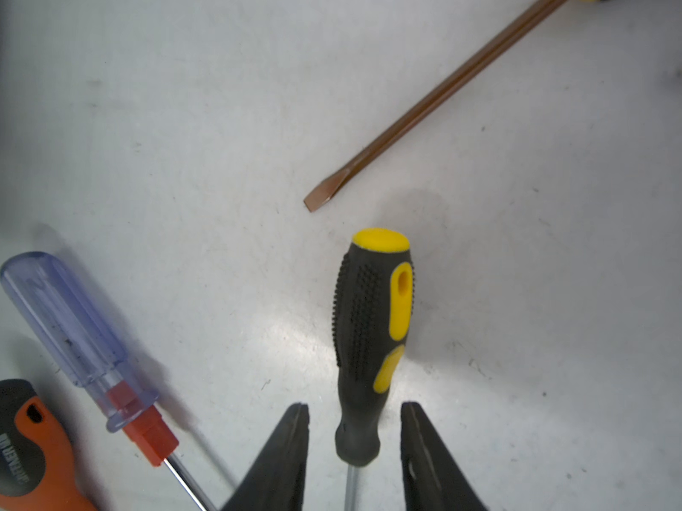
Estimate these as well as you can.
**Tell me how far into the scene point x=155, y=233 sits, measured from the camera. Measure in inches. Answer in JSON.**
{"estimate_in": 5.0}

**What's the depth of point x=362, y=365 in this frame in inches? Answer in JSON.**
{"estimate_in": 3.5}

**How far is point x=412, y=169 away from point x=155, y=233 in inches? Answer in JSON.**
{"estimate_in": 4.3}

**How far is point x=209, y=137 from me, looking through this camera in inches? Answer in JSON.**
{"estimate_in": 4.5}

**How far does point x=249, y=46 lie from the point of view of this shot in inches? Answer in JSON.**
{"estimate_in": 4.1}

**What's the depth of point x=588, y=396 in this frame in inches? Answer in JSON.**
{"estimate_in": 3.9}

